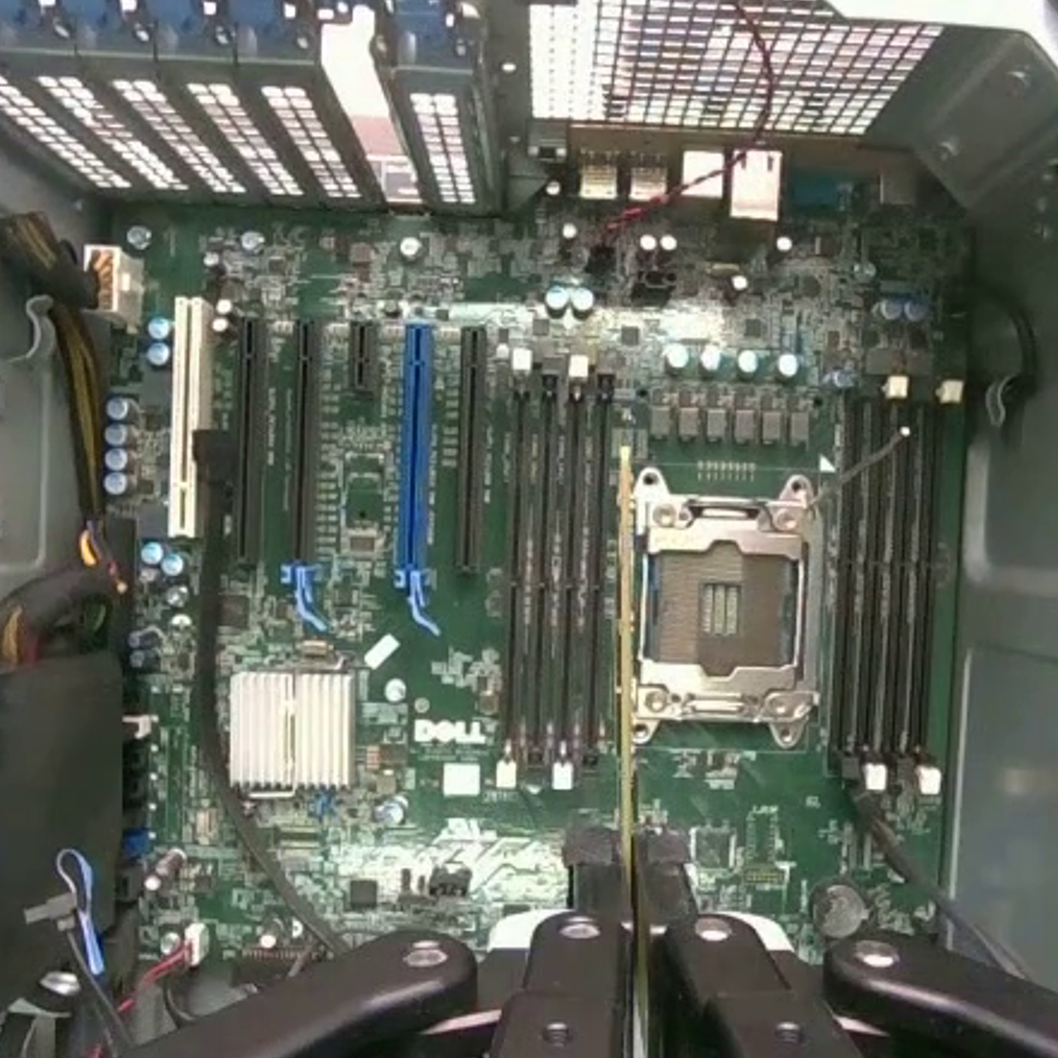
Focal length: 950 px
Input: Does the finned silver heatsink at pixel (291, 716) come in wider than 10 cm?
Output: No.
Input: To get to the CPU socket in this view, which way must the finned silver heatsink slide, left or right?
Output: Right.
Input: To get to the CPU socket, must the motherboard at pixel (452, 397) move right or left in the picture?
Output: Right.
Input: If the robot picked up the motherboard at pixel (452, 397) and carried it over to the finned silver heatsink, would it move up or down in the image?
Output: Down.
Input: Toward the motherboard at pixel (452, 397), does the CPU socket need to move up or down in the image?
Output: Up.
